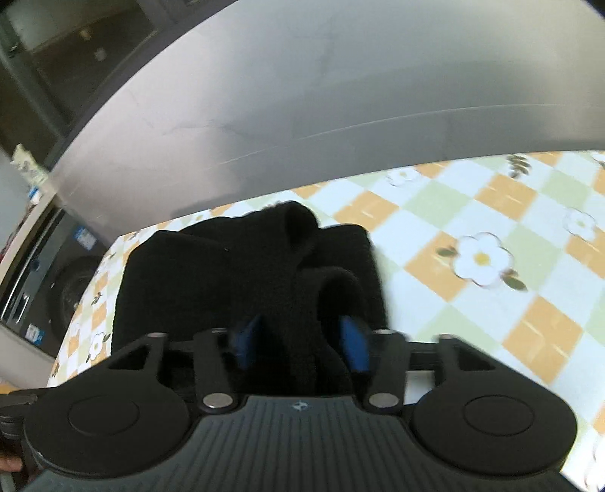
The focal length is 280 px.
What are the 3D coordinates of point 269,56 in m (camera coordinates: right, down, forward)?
(-0.056, -0.334, 0.383)

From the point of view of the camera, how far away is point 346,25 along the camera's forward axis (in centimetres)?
31.8

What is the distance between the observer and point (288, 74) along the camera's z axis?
406 millimetres

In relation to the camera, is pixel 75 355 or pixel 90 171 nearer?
pixel 75 355

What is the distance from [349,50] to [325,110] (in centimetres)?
12.2

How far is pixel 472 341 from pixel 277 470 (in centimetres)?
17.9

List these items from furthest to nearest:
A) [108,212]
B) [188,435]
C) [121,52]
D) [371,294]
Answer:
[108,212]
[121,52]
[371,294]
[188,435]

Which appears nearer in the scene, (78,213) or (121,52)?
(121,52)

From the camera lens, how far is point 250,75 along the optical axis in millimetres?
417

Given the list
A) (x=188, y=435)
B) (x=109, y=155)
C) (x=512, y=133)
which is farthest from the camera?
(x=109, y=155)

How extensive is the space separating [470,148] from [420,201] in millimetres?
288

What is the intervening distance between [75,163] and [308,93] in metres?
0.81

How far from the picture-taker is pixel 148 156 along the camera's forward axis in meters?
0.62

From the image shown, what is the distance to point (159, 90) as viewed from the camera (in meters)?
0.46

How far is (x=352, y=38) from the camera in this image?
332 millimetres

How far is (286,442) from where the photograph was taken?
4.6 centimetres

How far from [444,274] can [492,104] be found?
373 mm

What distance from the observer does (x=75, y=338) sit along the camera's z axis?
419 millimetres

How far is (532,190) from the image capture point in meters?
0.21

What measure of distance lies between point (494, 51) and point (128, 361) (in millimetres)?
544

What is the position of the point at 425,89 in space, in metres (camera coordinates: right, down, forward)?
(0.199, -0.274, 0.371)

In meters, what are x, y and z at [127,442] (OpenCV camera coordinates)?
(-0.034, 0.036, 0.039)

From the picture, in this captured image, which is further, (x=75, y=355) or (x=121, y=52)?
(x=121, y=52)
